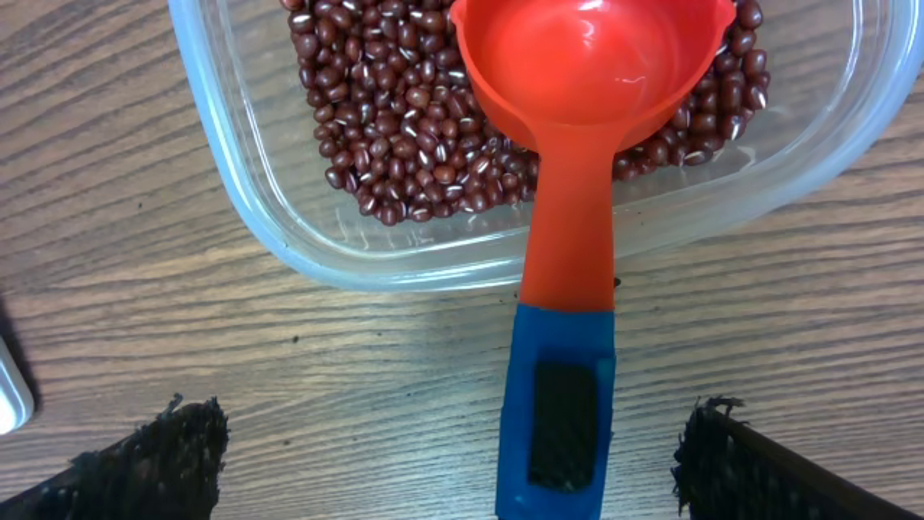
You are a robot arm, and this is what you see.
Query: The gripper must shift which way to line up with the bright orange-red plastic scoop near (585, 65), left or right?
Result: Right!
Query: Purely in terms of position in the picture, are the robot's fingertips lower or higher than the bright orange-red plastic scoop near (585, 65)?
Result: In the picture, the robot's fingertips appear lower than the bright orange-red plastic scoop near (585, 65).
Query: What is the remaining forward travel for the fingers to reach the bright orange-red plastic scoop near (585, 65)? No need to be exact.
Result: Around 7 cm forward.
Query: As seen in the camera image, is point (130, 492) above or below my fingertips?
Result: In the camera image, point (130, 492) is below the fingertips.
